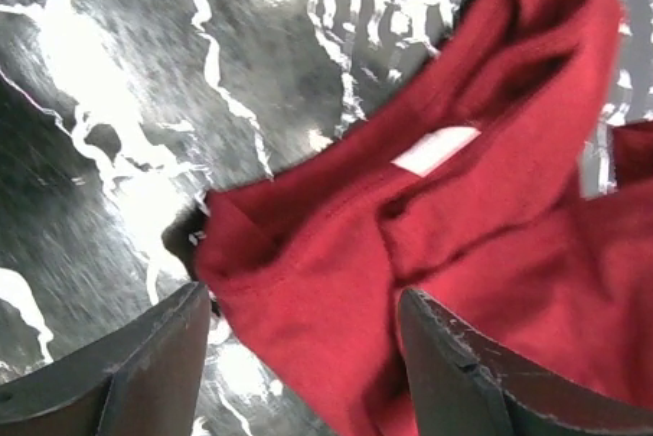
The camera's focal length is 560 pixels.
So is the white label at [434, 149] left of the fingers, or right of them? Right
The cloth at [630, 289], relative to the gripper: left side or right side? Right
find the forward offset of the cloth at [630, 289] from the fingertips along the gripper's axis 8.5 centimeters
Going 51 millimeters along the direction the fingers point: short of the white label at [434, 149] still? Yep
